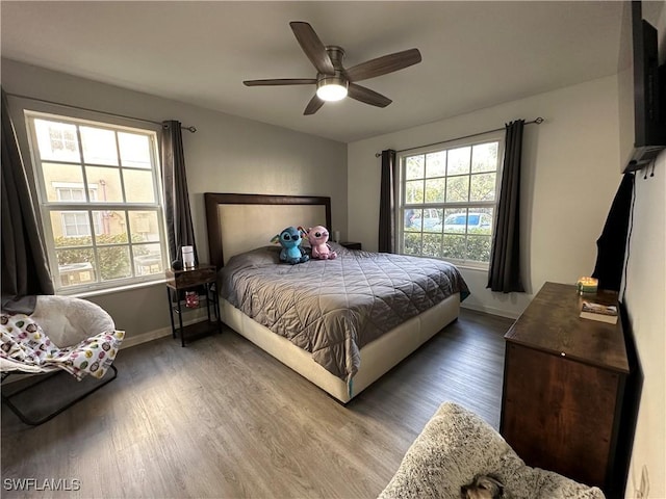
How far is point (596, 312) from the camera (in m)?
1.512
